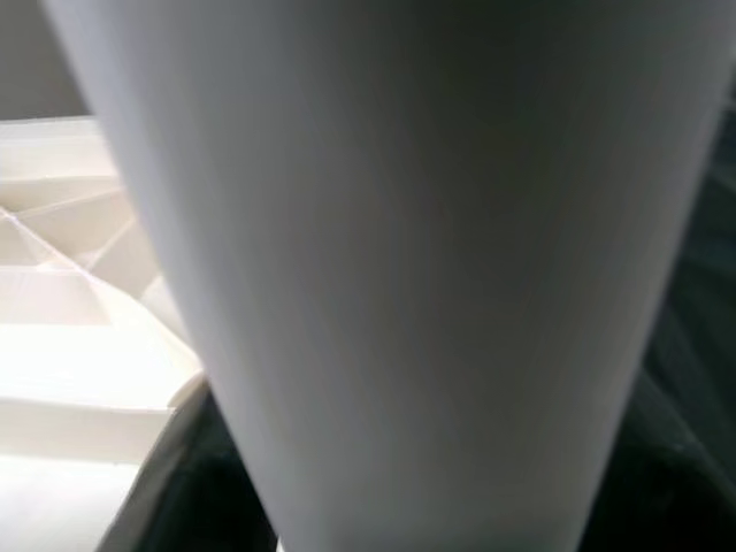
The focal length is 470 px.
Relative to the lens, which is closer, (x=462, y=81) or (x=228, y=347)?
(x=462, y=81)

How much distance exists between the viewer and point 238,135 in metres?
0.047

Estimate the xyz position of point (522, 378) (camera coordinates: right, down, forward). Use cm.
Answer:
(1.8, 1.3, 5.5)

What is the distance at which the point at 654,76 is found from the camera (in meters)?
0.050

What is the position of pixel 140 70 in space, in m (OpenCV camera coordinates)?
(-0.024, -0.021, 0.049)

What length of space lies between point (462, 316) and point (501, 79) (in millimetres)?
24

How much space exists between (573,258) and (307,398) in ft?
0.117

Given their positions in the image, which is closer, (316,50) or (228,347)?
(316,50)

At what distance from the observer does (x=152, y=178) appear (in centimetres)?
5.6

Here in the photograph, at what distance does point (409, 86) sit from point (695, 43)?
34 millimetres

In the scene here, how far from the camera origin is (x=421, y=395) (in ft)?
0.182

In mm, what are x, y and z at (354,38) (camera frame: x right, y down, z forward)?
(-1, -20, 41)

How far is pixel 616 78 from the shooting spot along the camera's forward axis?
0.150 ft

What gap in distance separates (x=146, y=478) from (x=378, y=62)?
0.060 m

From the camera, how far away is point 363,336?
0.175 ft

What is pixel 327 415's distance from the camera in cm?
5.9

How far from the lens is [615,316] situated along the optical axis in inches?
2.53

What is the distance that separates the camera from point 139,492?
0.061m

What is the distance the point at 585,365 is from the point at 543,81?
3.5cm
